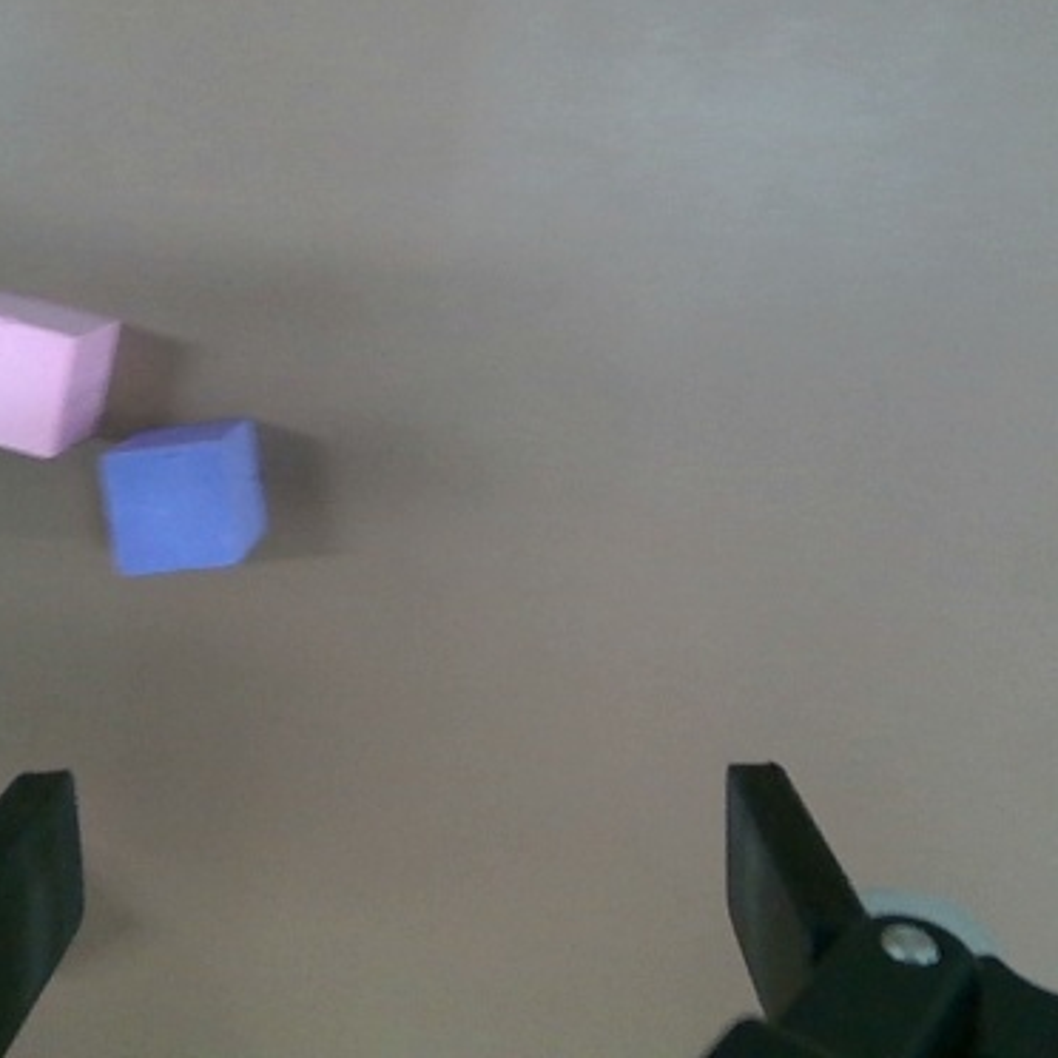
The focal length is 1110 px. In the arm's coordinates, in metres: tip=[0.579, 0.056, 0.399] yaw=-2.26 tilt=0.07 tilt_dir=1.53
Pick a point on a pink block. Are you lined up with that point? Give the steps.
Pink block: pixel (21, 373)
Where the gripper would land: (493, 373)
Error right in the picture ≈ -0.216 m
Error up in the picture ≈ 0.011 m
Picture right, in the arm's axes = (cos(yaw), sin(yaw)) = (cos(-2.26), sin(-2.26)) = (-0.636, -0.772)
Picture up, in the arm's axes = (-sin(yaw), cos(yaw)) = (0.772, -0.636)
Move = error right * picture right + error up * picture up = -0.216 * (-0.636, -0.772) + 0.011 * (0.772, -0.636) = (0.146, 0.160) m
Goal = tip + move = (0.579, 0.056) + (0.146, 0.160) = (0.725, 0.216) m
Distance to move = sqrt(0.146^2 + 0.160^2) = 0.217 m
Lined up (within 0.02 m)? 0.217 >= 0.02, so no
